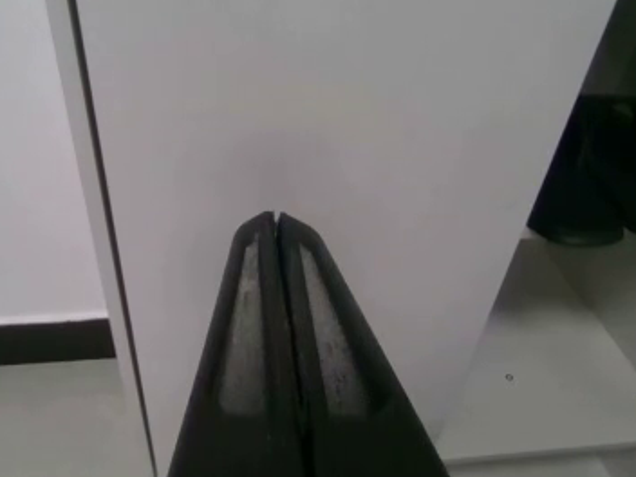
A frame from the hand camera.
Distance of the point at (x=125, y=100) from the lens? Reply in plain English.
The camera is separated from the point at (x=125, y=100) by 26.3 cm.

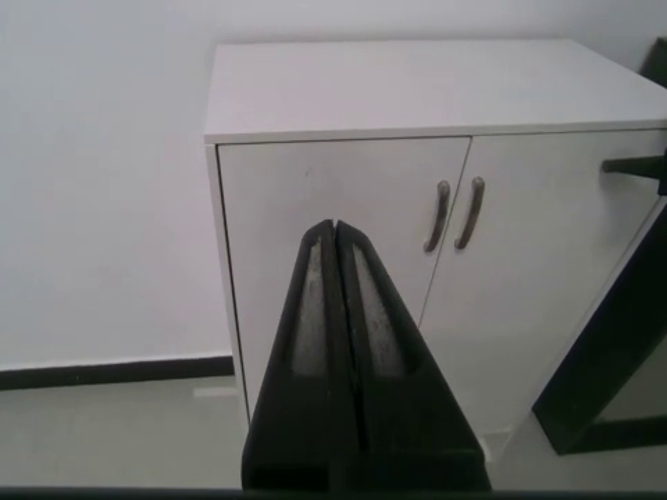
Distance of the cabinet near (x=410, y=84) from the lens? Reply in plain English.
The camera is separated from the cabinet near (x=410, y=84) by 52.8 cm.

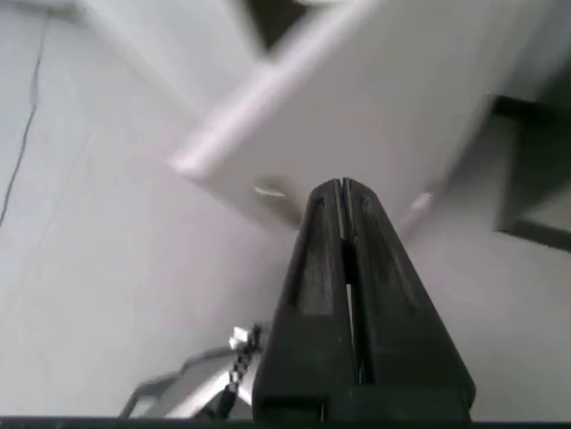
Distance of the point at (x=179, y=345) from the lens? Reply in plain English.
The camera is separated from the point at (x=179, y=345) by 104.7 cm.

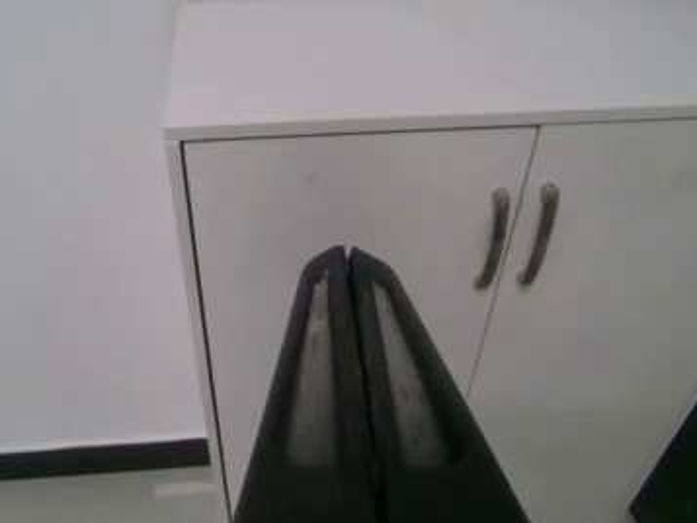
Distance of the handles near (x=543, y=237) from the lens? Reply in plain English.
The camera is separated from the handles near (x=543, y=237) by 52.1 cm.

